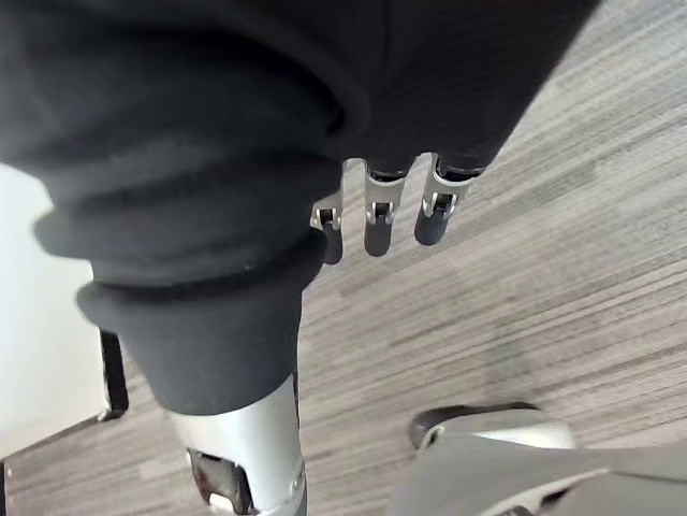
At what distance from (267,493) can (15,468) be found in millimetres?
1048

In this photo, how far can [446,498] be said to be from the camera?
0.520 ft

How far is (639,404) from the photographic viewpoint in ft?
1.320

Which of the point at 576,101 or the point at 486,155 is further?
the point at 576,101

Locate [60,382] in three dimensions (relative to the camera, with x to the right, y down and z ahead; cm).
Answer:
(-58.4, 23.4, 68.9)

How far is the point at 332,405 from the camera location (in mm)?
521

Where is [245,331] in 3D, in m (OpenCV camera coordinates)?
(-0.017, 0.011, 0.061)

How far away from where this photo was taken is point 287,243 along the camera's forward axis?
6.1cm

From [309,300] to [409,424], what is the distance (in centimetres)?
24.6

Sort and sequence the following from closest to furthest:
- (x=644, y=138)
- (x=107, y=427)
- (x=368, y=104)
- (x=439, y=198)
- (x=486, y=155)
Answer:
(x=368, y=104), (x=486, y=155), (x=439, y=198), (x=644, y=138), (x=107, y=427)

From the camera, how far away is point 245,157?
4.8 centimetres

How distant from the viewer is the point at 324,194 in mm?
65

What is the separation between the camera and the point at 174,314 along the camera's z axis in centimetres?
5.6

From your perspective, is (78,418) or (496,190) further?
(78,418)

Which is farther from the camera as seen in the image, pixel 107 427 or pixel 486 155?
pixel 107 427

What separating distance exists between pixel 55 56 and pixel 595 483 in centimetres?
16.4

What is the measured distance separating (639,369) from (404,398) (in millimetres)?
298

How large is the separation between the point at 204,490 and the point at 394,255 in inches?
18.62

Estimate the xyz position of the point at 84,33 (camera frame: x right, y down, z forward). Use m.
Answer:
(-0.028, -0.027, 0.036)

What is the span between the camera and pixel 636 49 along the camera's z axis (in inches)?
17.65

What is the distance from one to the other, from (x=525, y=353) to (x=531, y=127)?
329mm

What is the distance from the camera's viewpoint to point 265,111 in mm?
46

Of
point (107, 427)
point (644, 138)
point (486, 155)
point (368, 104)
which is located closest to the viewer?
point (368, 104)
